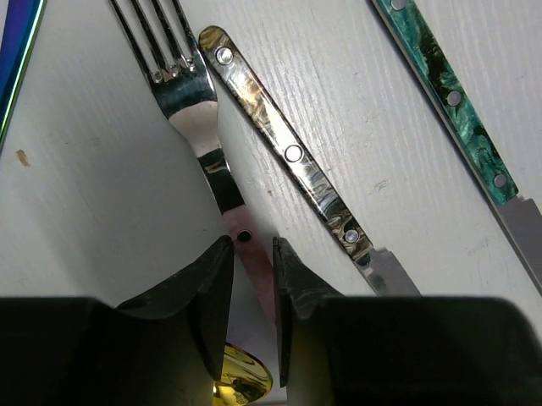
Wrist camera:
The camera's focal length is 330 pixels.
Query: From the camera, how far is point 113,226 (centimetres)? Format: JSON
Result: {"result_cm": 14.3}
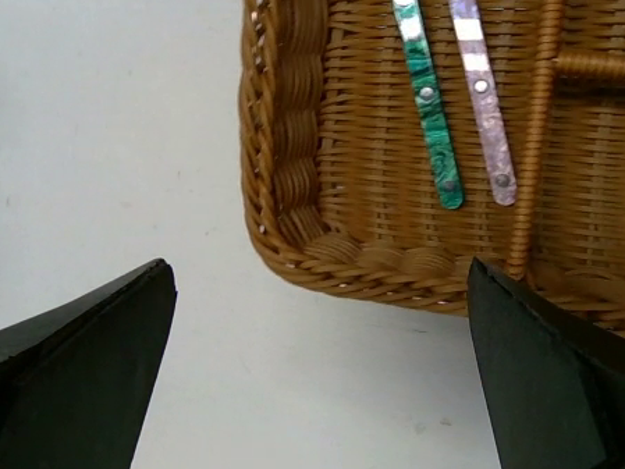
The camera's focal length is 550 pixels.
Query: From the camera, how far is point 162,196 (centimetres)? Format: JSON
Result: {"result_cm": 34.6}
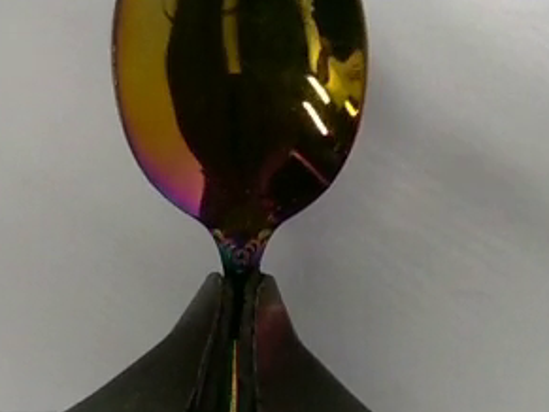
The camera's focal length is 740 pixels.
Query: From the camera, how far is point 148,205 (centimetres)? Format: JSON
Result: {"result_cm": 21.9}
